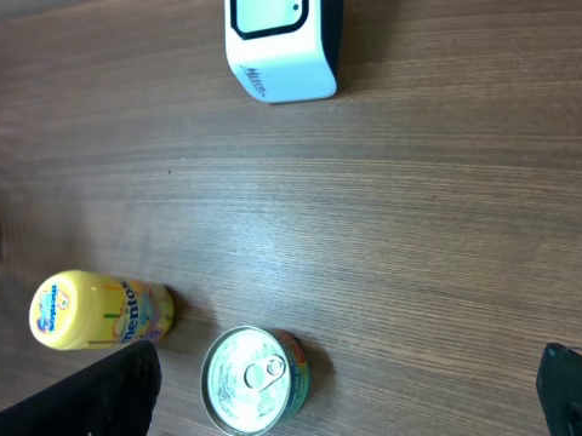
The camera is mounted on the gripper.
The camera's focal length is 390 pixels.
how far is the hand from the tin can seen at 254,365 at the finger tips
21.0 cm
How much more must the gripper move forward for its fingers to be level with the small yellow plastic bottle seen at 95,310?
15.4 cm
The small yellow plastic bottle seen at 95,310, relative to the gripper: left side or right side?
left
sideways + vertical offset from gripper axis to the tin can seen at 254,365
left 6.9 cm / down 14.2 cm
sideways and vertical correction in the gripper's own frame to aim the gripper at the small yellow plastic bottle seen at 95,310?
left 18.4 cm / down 10.7 cm
